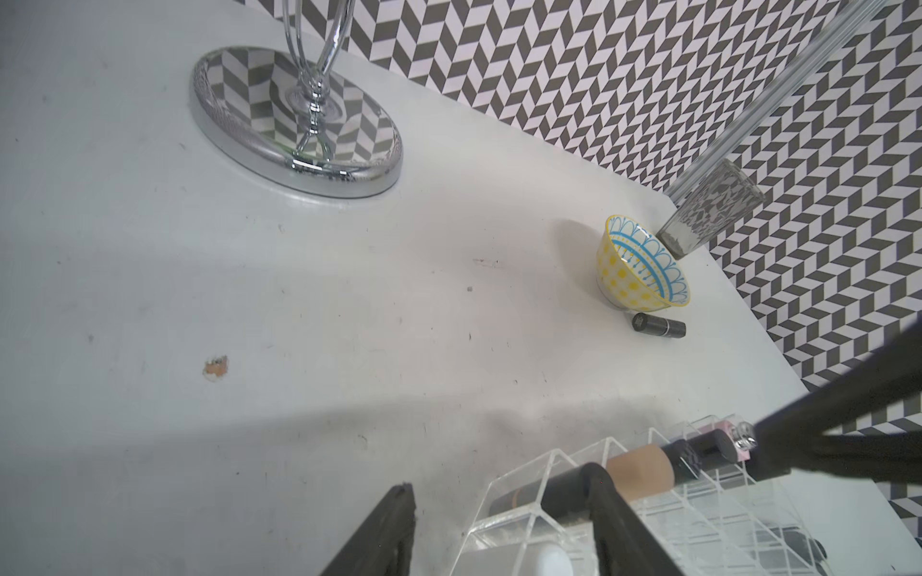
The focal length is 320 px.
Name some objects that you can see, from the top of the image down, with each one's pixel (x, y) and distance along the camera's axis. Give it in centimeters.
round chrome stand: [292, 121], 25.1 cm
clear glass container: [725, 195], 48.4 cm
yellow patterned bowl: [635, 271], 40.8 cm

